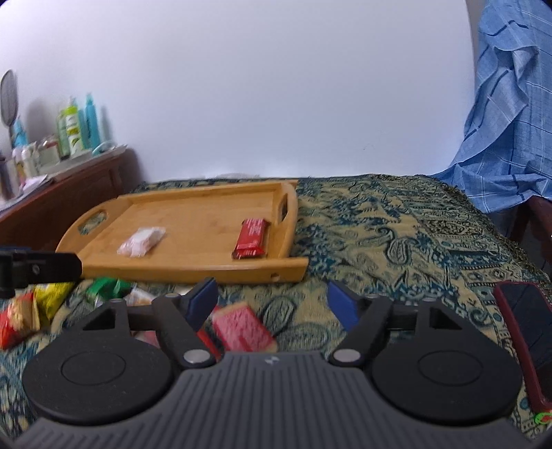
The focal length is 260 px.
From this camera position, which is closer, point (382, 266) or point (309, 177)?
point (382, 266)

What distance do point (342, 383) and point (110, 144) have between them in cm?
88.6

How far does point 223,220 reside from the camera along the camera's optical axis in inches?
14.72

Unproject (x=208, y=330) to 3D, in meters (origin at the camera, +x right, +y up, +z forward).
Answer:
(-0.056, -0.094, 0.203)

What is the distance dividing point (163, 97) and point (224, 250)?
560 mm

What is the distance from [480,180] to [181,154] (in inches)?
31.47

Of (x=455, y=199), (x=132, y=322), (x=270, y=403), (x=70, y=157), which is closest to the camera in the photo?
(x=270, y=403)

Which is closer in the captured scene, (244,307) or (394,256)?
(244,307)

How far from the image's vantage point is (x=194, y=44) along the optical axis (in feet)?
1.788

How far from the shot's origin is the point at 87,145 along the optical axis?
2.039 feet

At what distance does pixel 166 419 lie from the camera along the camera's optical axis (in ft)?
0.114

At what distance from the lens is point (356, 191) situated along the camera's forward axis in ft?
1.548

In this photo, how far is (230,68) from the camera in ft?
1.874

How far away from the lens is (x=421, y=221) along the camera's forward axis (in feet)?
1.142

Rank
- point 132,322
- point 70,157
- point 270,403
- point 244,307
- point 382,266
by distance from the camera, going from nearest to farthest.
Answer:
point 270,403 < point 132,322 < point 244,307 < point 382,266 < point 70,157

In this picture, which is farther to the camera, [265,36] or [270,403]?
[265,36]

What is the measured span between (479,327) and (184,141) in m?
0.748

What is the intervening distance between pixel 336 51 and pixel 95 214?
642mm

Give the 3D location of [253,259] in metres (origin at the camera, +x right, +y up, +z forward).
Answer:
(-0.022, -0.041, 0.271)

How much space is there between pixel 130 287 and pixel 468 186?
0.692m

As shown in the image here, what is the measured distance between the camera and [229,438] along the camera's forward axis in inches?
1.28

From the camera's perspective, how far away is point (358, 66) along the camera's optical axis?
20.80 inches

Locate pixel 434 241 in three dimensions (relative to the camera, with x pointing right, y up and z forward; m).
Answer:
(0.212, -0.028, 0.292)
